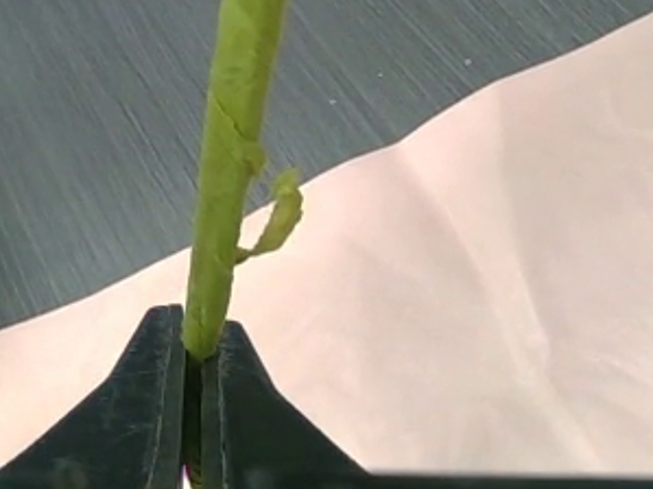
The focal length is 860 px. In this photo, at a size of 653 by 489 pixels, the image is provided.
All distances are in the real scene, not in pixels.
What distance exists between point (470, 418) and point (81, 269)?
212 millimetres

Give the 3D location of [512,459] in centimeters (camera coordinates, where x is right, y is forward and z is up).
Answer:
(7.5, 36.6, -8.9)

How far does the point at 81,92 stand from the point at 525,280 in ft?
0.904

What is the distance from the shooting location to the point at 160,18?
51.0cm

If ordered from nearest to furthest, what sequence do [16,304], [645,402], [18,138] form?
[645,402] → [16,304] → [18,138]

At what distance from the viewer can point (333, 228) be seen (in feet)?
1.398

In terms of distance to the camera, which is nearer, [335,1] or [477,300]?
[477,300]

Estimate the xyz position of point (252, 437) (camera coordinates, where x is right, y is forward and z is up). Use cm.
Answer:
(-0.8, 8.9, -2.0)

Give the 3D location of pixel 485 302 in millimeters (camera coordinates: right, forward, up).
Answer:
(70, 397, -26)

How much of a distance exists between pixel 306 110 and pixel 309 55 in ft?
0.119

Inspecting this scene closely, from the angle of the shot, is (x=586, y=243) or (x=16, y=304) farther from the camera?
(x=16, y=304)

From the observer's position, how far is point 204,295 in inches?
4.37

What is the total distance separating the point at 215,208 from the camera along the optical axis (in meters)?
0.102

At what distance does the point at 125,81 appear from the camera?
0.494m

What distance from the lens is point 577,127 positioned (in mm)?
428

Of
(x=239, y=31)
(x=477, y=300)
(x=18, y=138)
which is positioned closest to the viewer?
(x=239, y=31)

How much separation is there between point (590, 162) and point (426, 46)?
0.108 meters

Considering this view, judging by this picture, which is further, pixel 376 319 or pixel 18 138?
pixel 18 138

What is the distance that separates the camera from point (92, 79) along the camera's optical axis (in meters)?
0.500

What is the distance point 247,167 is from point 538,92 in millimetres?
365

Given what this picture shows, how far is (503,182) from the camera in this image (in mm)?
421

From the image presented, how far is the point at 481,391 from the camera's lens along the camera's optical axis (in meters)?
0.380

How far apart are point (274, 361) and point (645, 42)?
0.241 metres
